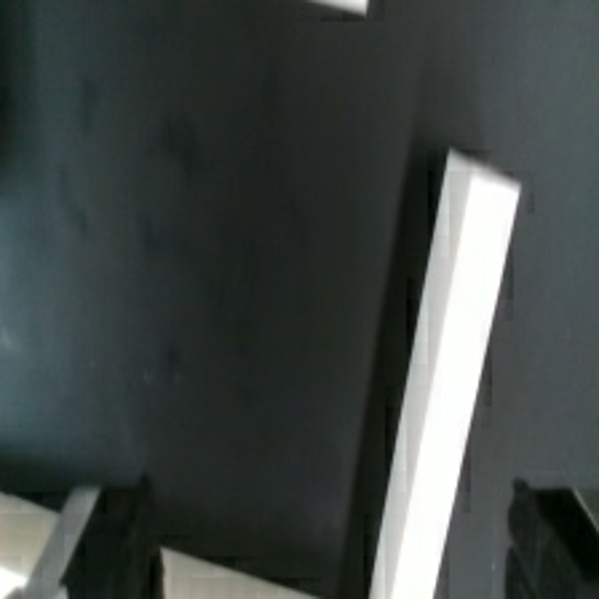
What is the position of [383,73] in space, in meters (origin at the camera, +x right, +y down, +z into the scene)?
(0.037, -0.057, 0.194)

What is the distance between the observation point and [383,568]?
22.3 cm

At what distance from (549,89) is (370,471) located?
13.7 cm

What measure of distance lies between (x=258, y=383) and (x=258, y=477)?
3.1 centimetres

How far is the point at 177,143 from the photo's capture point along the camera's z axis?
0.198 metres

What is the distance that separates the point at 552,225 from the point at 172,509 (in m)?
0.213

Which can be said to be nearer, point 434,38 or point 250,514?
point 434,38

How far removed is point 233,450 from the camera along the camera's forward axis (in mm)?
227

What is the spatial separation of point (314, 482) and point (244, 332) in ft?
0.201

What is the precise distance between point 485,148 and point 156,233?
0.159 m

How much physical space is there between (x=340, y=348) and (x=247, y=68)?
0.090m

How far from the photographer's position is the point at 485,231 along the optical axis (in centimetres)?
17.5

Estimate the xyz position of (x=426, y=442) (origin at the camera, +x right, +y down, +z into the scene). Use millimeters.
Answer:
(56, 38, 191)

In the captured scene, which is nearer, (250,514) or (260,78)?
(260,78)

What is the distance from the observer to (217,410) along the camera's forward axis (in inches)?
8.78

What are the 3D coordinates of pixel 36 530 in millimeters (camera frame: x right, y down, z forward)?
(-140, 70, 222)

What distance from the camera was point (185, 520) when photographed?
234 millimetres

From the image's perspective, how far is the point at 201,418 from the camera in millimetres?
224

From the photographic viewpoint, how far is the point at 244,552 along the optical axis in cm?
23.8

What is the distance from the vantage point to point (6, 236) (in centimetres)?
20.5
